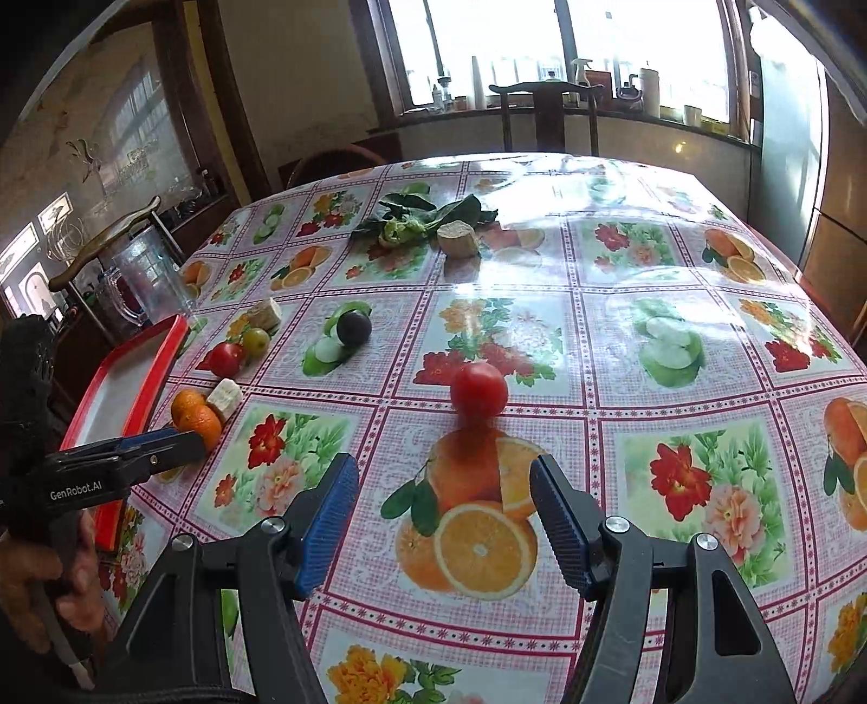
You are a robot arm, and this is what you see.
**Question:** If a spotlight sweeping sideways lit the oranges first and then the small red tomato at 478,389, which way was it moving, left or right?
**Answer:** right

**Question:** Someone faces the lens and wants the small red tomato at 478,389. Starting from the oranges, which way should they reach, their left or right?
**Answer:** left

